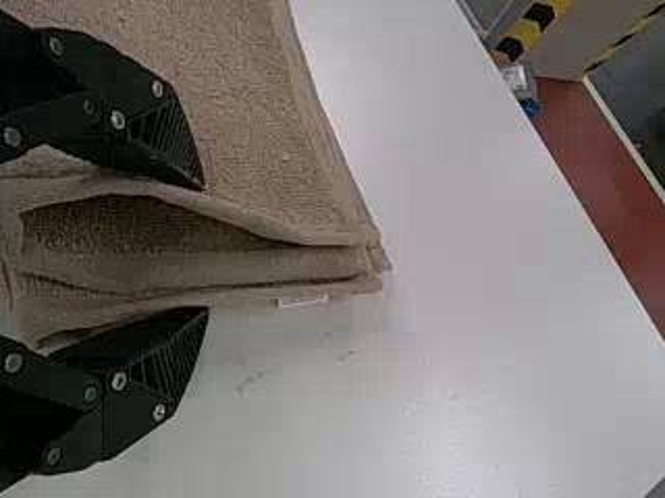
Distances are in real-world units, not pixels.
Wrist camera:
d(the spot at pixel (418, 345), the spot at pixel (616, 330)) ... 18.1 cm.
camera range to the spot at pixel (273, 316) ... 21.4 cm.
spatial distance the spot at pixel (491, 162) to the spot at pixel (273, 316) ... 22.6 cm.
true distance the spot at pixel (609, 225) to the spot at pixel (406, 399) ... 215.9 cm.
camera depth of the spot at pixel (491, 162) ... 34.8 cm.
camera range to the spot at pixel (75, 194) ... 17.0 cm.
